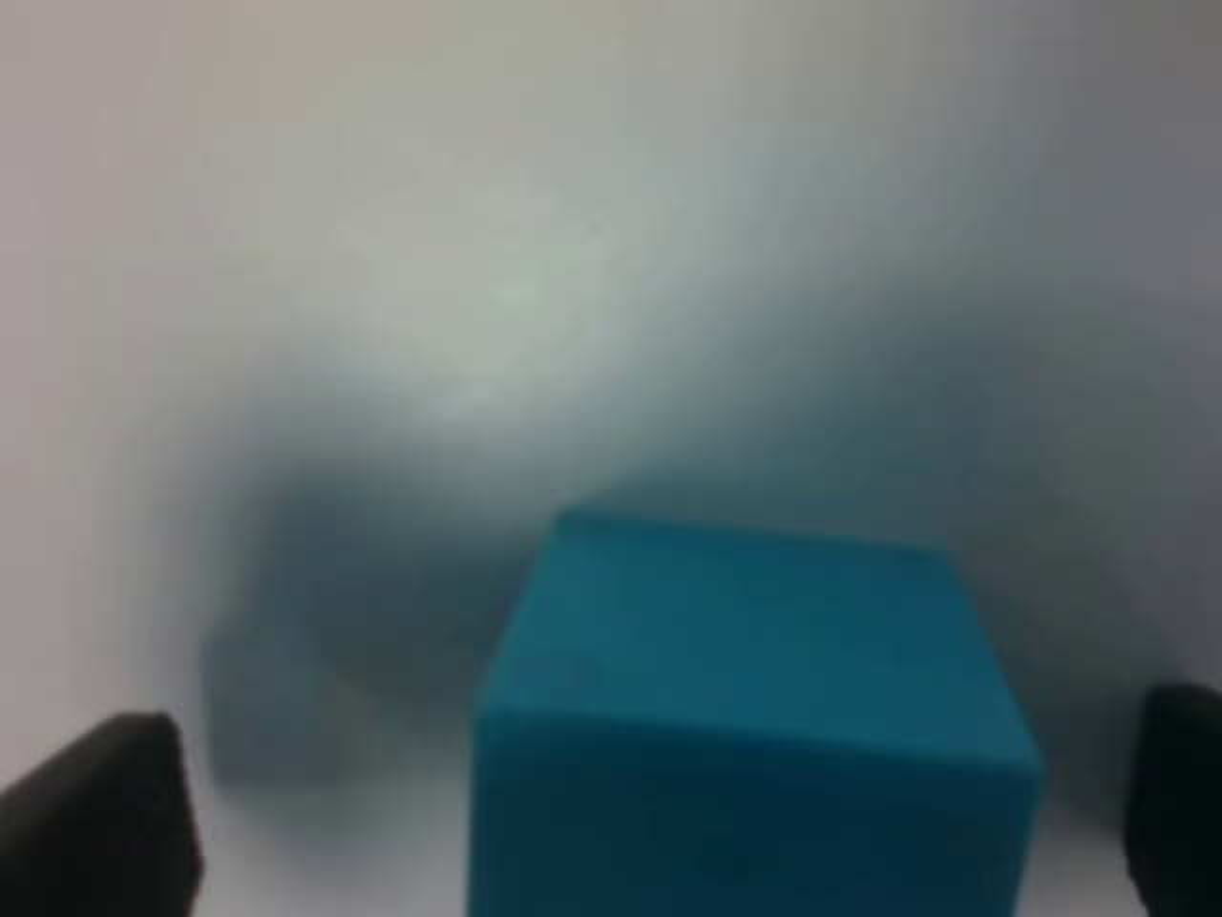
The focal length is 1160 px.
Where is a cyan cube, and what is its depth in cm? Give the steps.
Location: (745, 688)
Opposite edges: (478, 714), (1020, 714)
Span in pixels = 1020 - 478 = 542 px
Real span ≈ 4.2 cm
Distance = focal length × real span / span in pixels = 1160 × 4.2 / 542 = 9.0 cm
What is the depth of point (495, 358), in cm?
12.4
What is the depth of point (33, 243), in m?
0.12
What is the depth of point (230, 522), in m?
0.13
